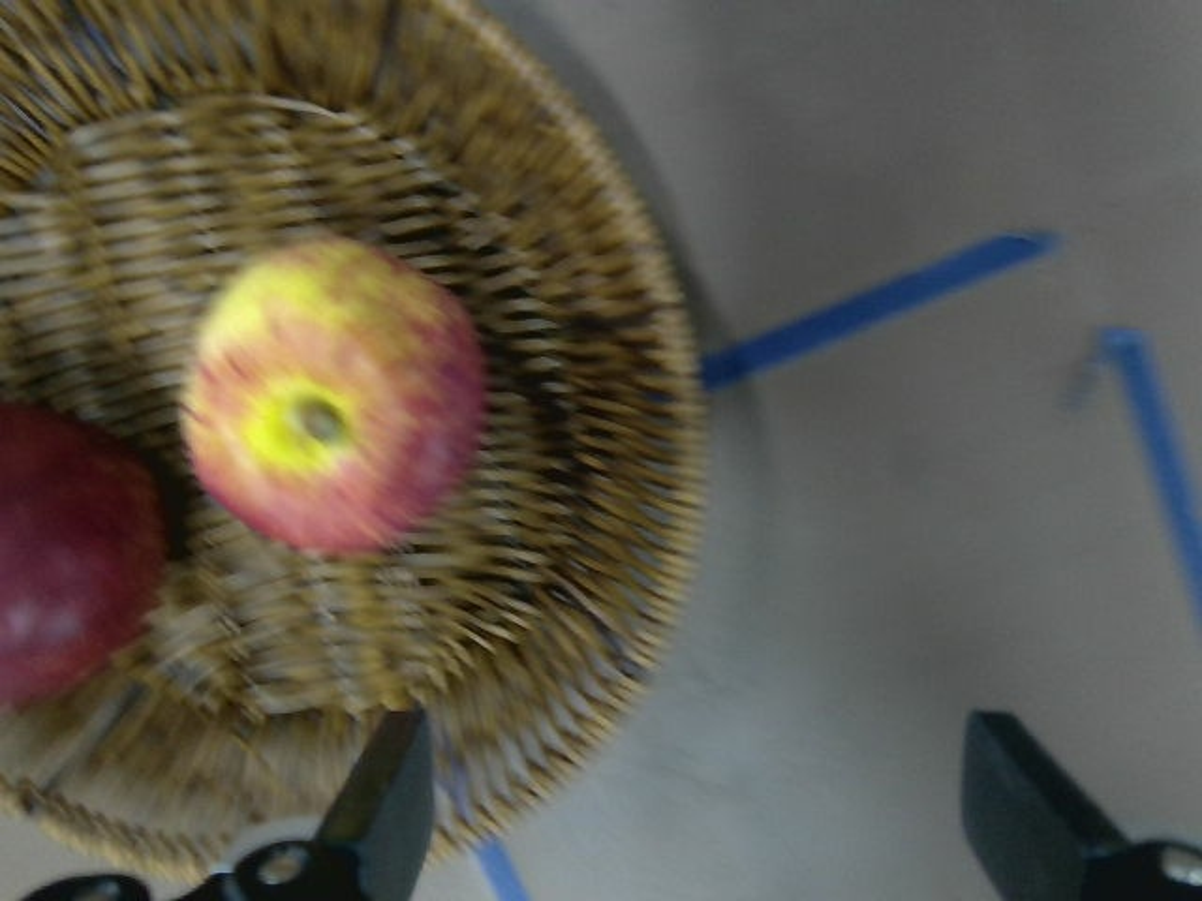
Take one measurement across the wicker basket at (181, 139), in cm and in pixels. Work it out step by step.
Actual span ≈ 17.1 cm
Edges: (126, 439), (701, 439)
Span in pixels = 701 − 126 = 575 px
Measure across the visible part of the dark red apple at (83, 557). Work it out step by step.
Actual span ≈ 6.9 cm
Edges: (83, 425), (83, 678)
Span in pixels = 678 − 425 = 253 px
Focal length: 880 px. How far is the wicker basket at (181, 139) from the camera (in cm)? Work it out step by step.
Distance = focal length × actual span ÷ span in pixels = 880 × 17.1 ÷ 575 = 26.2 cm
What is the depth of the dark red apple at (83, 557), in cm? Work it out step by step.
Distance = focal length × actual span ÷ span in pixels = 880 × 6.9 ÷ 253 = 24.0 cm
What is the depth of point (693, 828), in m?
0.293
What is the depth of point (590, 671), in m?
0.253
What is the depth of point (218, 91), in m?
0.234
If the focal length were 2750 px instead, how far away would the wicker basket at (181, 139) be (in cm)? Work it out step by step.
Distance = focal length × actual span ÷ span in pixels = 2750 × 17.1 ÷ 575 = 81.8 cm
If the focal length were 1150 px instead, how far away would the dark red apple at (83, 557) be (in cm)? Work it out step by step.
Distance = focal length × actual span ÷ span in pixels = 1150 × 6.9 ÷ 253 = 31.4 cm
